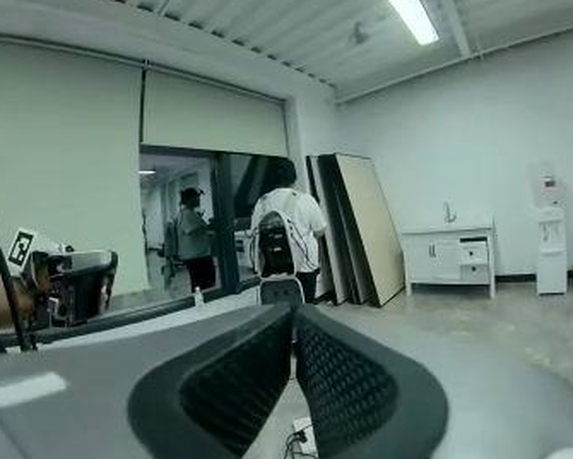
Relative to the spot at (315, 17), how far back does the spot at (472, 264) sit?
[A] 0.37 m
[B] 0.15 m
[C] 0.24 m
[A]
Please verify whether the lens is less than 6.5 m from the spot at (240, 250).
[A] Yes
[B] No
[A]
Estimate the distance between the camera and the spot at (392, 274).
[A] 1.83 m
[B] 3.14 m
[B]
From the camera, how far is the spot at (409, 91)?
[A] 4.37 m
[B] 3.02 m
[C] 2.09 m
[B]
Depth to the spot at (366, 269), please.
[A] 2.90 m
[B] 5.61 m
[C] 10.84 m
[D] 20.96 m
[A]
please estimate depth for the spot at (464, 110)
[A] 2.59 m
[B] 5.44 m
[A]
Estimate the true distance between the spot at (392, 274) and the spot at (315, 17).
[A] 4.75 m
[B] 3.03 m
[B]
